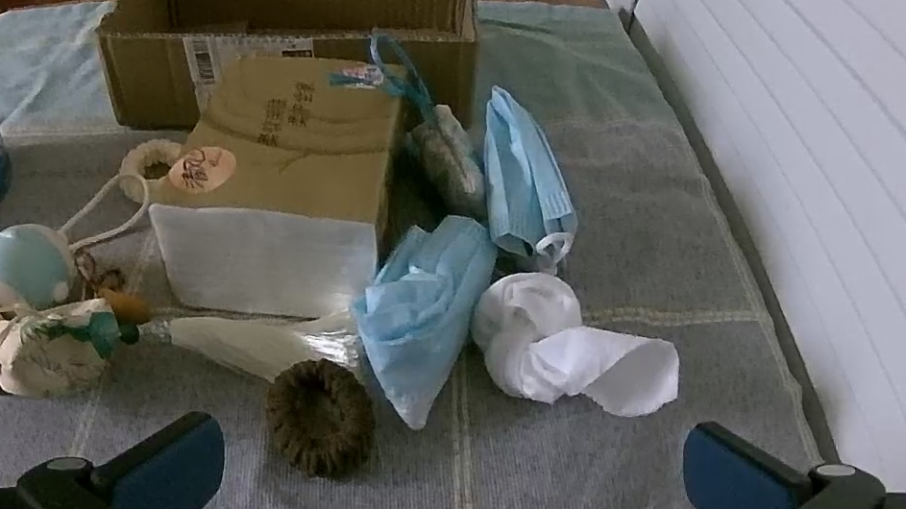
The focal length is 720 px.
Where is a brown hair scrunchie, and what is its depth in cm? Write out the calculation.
Pixel: (317, 403)
Edges: (267, 418), (374, 418)
Apparent size = 374 - 267 = 107 px
Physical size ≈ 3.9 cm
Depth = focal length × physical size / apparent size = 720 × 3.9 / 107 = 26.2 cm
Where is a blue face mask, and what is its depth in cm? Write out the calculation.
Pixel: (530, 212)
Edges: (486, 181), (562, 177)
Apparent size = √((562 - 486)² + (181 - 177)²) = 76 px
Physical size ≈ 3.4 cm
Depth = focal length × physical size / apparent size = 720 × 3.4 / 76 = 32.2 cm
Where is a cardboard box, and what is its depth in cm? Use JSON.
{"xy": [200, 9], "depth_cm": 47.9}
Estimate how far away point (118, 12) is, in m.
0.38
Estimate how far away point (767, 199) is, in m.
0.36
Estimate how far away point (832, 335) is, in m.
0.29
